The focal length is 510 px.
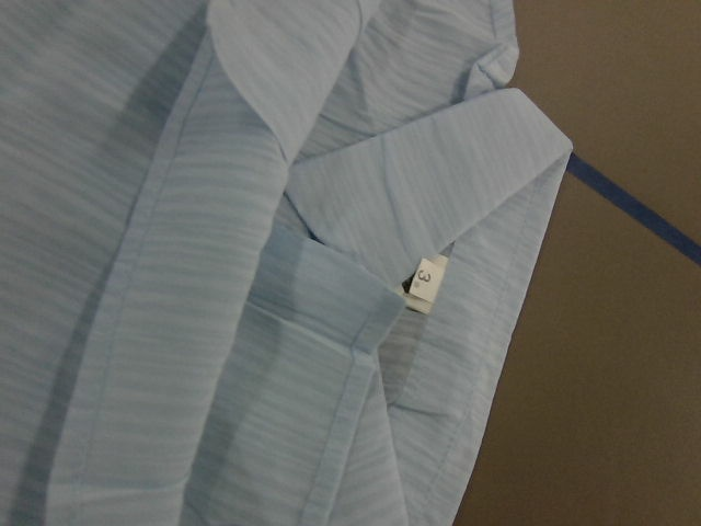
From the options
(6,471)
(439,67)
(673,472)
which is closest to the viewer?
(6,471)

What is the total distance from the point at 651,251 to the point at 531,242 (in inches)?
2.93

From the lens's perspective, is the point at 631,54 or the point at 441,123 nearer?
the point at 441,123

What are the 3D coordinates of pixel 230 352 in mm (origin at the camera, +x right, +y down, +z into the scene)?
(-41, 31, 173)

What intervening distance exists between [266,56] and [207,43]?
28 millimetres

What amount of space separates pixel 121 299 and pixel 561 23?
9.16 inches

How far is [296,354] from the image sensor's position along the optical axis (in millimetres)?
179

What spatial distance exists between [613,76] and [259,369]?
0.22 metres

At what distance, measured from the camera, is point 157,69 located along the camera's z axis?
175 mm

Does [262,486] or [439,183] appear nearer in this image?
[262,486]

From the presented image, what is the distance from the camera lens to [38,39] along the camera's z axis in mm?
162

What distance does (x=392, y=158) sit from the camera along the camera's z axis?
0.667 feet

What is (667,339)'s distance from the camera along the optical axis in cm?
24.7

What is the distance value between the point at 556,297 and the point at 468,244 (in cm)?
5.1

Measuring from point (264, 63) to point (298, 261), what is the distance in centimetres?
6.8

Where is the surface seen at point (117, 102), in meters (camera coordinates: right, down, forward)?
(-0.078, -0.053, 0.168)

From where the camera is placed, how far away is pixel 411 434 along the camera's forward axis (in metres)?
0.19

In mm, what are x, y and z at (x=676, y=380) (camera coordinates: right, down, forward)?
(158, 58, 246)

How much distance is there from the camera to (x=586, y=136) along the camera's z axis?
24.3 cm

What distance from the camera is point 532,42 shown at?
23.8cm

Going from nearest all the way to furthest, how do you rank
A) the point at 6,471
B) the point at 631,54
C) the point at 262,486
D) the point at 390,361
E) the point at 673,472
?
1. the point at 6,471
2. the point at 262,486
3. the point at 390,361
4. the point at 673,472
5. the point at 631,54

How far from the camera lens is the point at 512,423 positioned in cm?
21.1

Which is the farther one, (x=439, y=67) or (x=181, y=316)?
(x=439, y=67)
